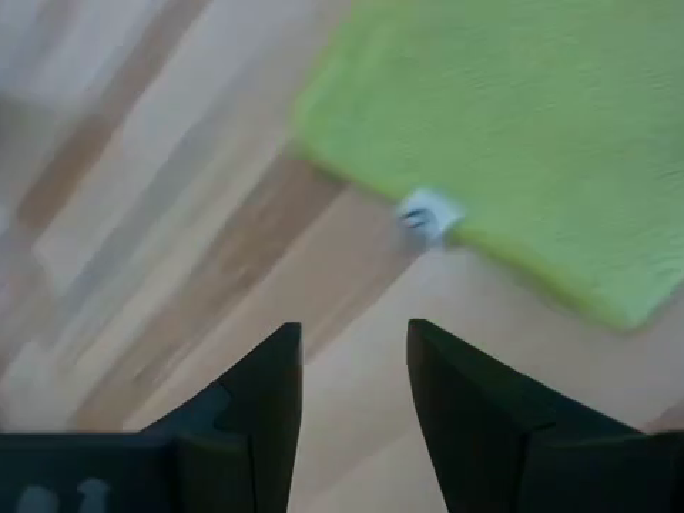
depth from camera for the spot at pixel (633, 280)
(Unit: cm) Number only.
Answer: 15.4
farther from camera: the spot at pixel (435, 403) or the spot at pixel (539, 103)?
Answer: spot at pixel (539, 103)
How far is the spot at pixel (435, 403) to the spot at pixel (486, 153)? (Unit: cm) Number only.
Answer: 11.5
The spot at pixel (486, 153) closer than the spot at pixel (580, 406)? Yes or no?
Answer: No.
Estimate the true distance between the spot at pixel (446, 36) and the spot at pixel (539, 103). (Unit: cm) Number only.
Answer: 4.6
